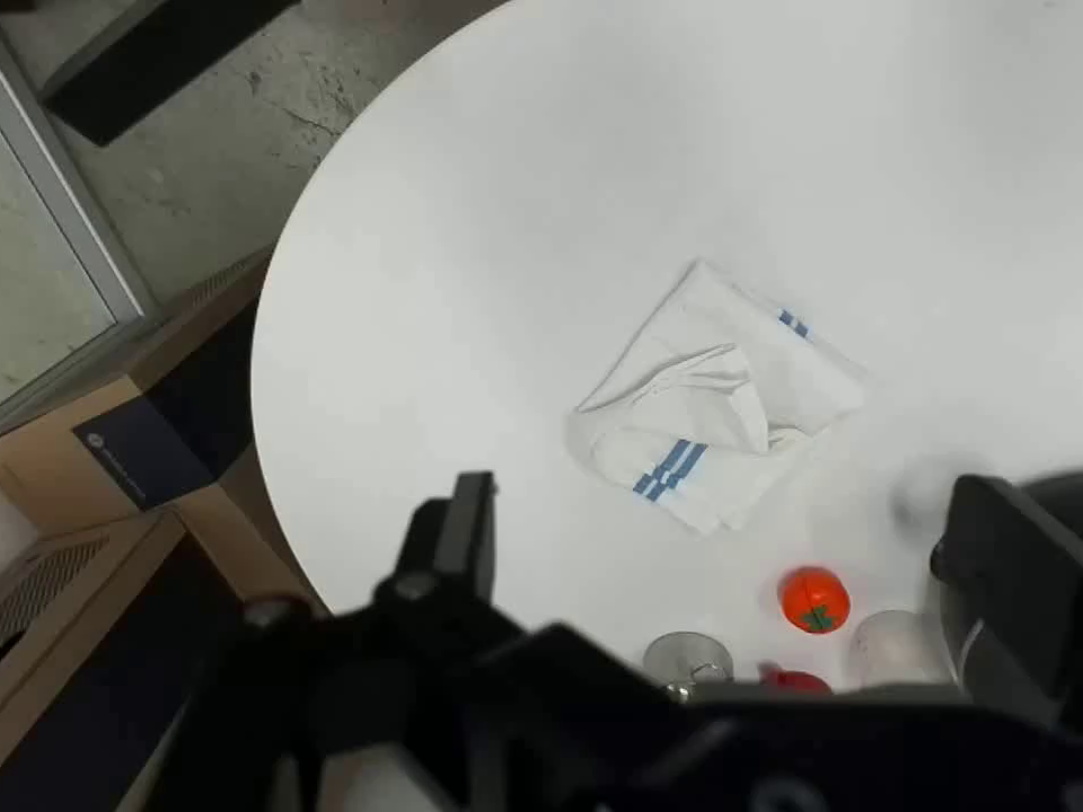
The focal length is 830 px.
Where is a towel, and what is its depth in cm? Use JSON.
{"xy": [713, 404], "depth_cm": 67.0}
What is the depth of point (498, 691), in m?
0.092
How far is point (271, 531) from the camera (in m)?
1.215
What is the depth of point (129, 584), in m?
1.133
